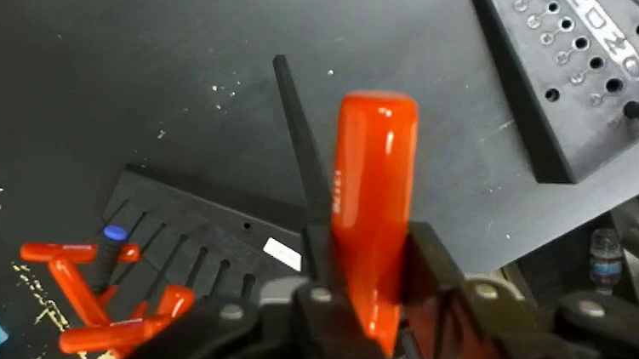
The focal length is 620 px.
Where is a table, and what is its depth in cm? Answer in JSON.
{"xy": [178, 43], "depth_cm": 52.2}
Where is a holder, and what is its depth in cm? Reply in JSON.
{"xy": [212, 226], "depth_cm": 54.1}
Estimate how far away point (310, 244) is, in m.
0.15
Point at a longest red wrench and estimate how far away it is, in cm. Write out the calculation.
Position in the image: (376, 162)
Endpoints: (331, 219), (407, 227)
Span in pixels = √((407 − 331)² + (227 − 219)²) = 76 px
Physical span ≈ 2.0 cm
Depth = focal length × physical span / span in pixels = 620 × 2.0 / 76 = 16.3 cm
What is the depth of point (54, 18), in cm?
52.3
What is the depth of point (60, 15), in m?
0.52
